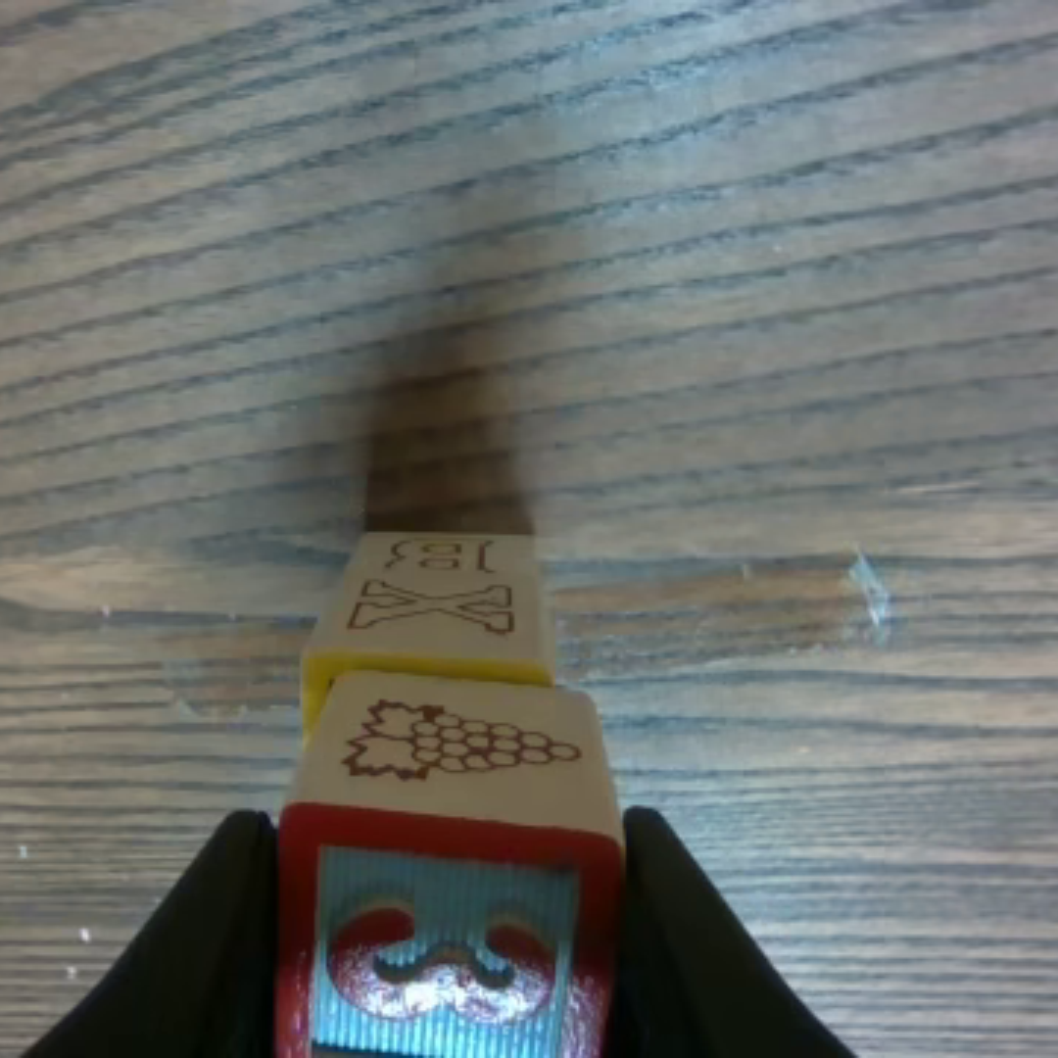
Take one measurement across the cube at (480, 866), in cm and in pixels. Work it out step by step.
Actual span ≈ 2.9 cm
Opposite edges: (279, 863), (620, 869)
Span in the image = √((620 − 279)² + (869 − 863)²) = 341 px
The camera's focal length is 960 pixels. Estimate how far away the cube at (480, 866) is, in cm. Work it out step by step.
Depth = focal length × actual span / span in the image = 960 × 2.9 / 341 = 8.2 cm
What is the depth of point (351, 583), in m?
0.136
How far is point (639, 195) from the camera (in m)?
0.151
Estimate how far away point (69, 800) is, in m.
0.192
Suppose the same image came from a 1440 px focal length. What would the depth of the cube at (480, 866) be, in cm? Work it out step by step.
Depth = focal length × actual span / span in the image = 1440 × 2.9 / 341 = 12.2 cm
